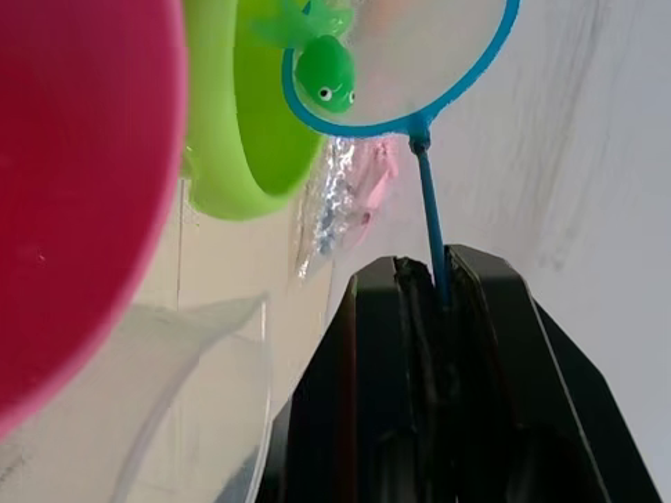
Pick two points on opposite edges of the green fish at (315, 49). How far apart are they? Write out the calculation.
Actual size: about 2.2 cm
Endpoints: (296, 65), (350, 22)
Size in pixels = sqrt((350 - 296)^2 + (65 - 22)^2) = 69 px
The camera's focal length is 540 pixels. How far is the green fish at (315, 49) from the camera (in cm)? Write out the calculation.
Depth = focal length * actual size / size in pixels = 540 * 2.2 / 69 = 17.2 cm
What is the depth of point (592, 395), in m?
0.064
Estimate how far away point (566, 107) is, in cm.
68.8
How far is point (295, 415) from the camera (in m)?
0.065
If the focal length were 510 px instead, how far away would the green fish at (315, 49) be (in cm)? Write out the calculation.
Depth = focal length * actual size / size in pixels = 510 * 2.2 / 69 = 16.3 cm
